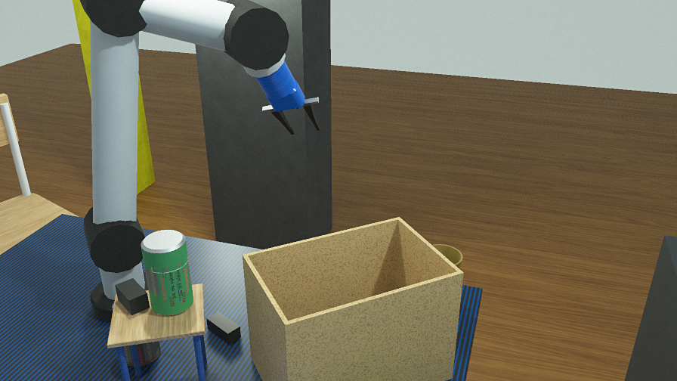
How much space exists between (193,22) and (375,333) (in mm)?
579

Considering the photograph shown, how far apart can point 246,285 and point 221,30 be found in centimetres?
42.5

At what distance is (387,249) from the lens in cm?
113.5

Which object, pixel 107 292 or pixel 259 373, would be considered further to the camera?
pixel 107 292

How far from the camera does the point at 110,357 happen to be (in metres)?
1.110

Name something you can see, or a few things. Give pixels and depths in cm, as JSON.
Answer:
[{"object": "block", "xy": [224, 327], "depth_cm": 114.3}, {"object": "can", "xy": [168, 272], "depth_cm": 91.5}]

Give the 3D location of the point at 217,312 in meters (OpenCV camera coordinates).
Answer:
(-0.234, 0.237, 1.183)

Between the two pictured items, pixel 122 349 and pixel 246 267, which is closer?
pixel 122 349

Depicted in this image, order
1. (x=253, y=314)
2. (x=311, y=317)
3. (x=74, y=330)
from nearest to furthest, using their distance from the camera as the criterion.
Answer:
(x=311, y=317)
(x=253, y=314)
(x=74, y=330)

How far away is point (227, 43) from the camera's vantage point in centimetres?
100.5

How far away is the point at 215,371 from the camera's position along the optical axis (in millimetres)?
1076

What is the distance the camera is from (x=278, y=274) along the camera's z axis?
1049mm

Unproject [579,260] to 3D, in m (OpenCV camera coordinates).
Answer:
(1.078, 0.313, 2.733)

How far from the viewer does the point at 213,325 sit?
115.7cm

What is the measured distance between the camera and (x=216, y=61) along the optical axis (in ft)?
7.941

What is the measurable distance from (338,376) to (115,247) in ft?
1.618

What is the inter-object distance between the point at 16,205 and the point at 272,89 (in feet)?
5.071

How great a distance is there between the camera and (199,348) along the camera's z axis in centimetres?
94.4
